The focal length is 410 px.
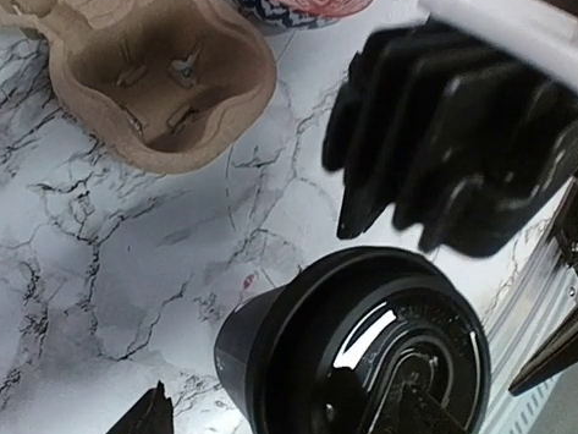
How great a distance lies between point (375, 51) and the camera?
52mm

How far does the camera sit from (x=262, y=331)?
0.108 meters

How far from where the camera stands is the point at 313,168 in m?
0.256

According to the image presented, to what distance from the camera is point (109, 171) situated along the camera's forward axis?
20.5 cm

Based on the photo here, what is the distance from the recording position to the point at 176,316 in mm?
205

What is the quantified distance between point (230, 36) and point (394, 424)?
0.637 ft

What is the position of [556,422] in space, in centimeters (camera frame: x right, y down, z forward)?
(26.5, 20.7, 31.7)

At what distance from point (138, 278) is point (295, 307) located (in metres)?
0.122

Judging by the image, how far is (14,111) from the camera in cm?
18.8

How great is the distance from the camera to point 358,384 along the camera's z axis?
0.103m

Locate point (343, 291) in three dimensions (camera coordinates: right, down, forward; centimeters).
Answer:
(1.5, 2.0, 10.9)

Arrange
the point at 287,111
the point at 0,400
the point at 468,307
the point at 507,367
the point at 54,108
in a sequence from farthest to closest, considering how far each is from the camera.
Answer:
the point at 507,367, the point at 287,111, the point at 54,108, the point at 0,400, the point at 468,307

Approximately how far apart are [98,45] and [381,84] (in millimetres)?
186

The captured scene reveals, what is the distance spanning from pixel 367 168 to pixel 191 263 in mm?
169

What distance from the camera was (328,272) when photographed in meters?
0.113

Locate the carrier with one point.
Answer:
[116, 40]

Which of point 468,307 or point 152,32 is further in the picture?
point 152,32

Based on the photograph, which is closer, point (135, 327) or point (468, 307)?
point (468, 307)
